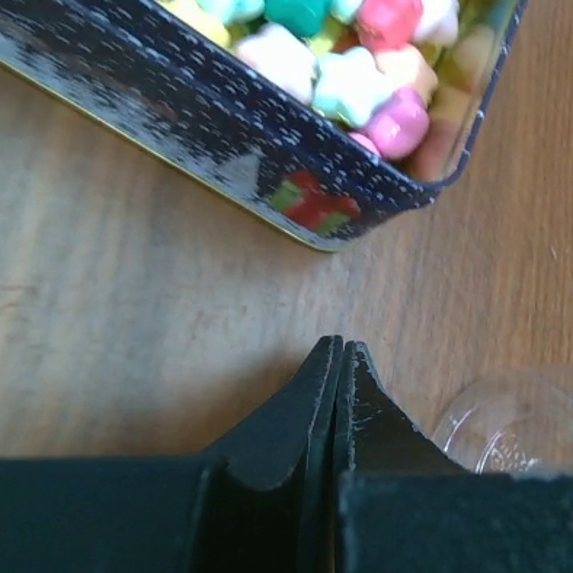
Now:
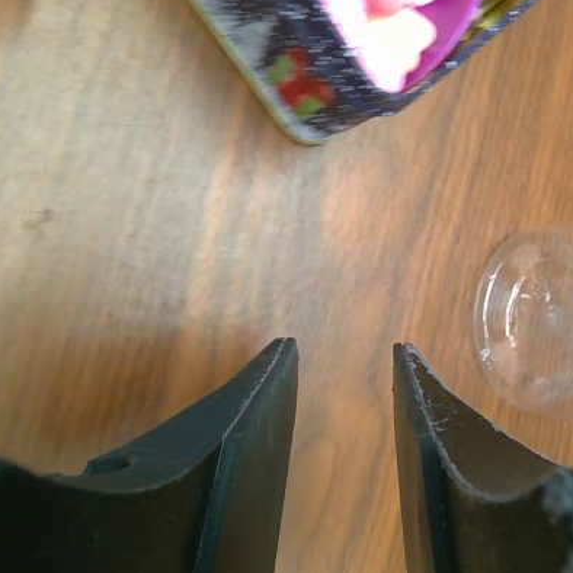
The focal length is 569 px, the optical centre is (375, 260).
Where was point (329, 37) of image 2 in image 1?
moved
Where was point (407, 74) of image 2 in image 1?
moved
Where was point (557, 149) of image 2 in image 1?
[526, 261]
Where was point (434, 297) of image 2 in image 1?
hidden
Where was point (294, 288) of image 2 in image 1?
hidden
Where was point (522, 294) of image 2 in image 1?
hidden
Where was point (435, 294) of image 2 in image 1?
hidden
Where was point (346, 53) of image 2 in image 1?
moved
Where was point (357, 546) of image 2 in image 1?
out of view
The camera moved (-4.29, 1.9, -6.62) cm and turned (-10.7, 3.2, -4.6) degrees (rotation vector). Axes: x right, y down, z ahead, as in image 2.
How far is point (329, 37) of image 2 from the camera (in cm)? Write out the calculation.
Match in image 1: it moved, so can't triangulate
Depth by eye ≈ 14.4 cm
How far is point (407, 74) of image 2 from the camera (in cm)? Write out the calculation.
Match in image 1: it moved, so can't triangulate
Depth by eye ≈ 16.6 cm
